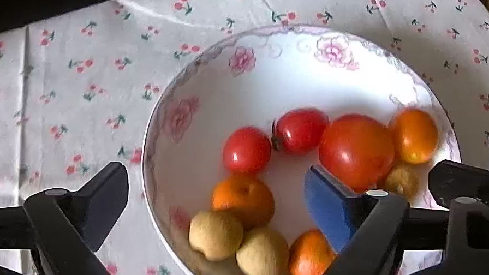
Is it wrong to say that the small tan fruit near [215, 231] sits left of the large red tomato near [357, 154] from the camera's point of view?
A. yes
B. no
B. no
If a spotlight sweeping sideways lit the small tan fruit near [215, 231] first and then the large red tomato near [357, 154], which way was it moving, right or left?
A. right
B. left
A. right
